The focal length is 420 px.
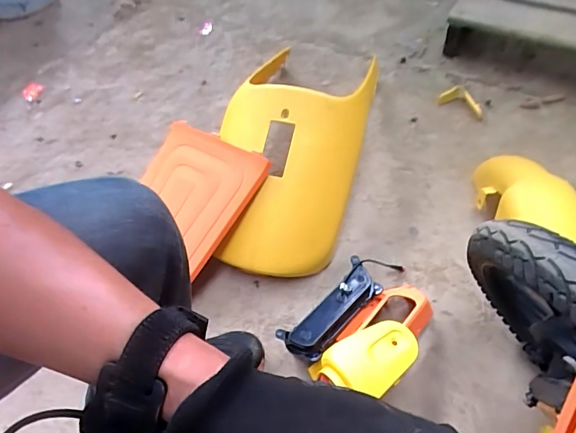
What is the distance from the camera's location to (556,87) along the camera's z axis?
1.080 metres

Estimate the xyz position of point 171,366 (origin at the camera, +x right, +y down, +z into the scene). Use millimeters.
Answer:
(-57, 74, 209)

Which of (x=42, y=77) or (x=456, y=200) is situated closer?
(x=456, y=200)

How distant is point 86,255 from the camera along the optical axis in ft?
0.802

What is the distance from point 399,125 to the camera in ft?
3.400

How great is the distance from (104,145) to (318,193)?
2.003ft

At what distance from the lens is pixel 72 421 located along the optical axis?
0.677 m

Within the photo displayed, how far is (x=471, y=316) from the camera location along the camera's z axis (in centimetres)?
73.1

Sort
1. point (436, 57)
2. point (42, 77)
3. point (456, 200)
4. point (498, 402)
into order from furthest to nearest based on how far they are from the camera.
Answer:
point (42, 77) > point (436, 57) > point (456, 200) > point (498, 402)

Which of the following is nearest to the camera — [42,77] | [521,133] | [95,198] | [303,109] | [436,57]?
[95,198]

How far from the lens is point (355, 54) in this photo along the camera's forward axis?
3.993 ft

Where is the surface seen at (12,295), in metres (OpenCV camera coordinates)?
(-0.143, 0.041, 0.219)

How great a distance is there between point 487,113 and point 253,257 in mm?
692

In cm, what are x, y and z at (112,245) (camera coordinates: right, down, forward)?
(-12.4, 2.0, 30.0)

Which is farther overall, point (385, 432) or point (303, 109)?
point (303, 109)

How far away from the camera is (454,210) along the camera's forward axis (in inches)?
34.09

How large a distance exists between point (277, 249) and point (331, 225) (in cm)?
11.7

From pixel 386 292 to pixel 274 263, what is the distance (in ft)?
0.683

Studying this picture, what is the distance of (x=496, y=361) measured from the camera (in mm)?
686

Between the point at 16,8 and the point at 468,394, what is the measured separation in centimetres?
193.0

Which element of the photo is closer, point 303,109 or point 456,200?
point 303,109

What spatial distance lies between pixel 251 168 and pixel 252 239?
13.2 centimetres

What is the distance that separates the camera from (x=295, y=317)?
76.3cm
